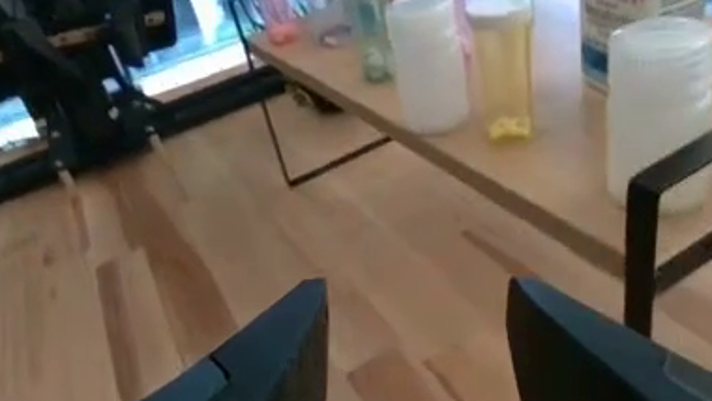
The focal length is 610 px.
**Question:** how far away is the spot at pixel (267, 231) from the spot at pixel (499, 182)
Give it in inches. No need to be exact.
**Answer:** 12 inches

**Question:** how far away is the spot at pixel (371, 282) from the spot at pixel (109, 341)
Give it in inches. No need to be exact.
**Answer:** 8 inches

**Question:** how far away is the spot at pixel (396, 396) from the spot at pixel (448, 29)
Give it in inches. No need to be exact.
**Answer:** 8 inches

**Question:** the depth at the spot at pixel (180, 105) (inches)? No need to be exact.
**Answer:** 31 inches

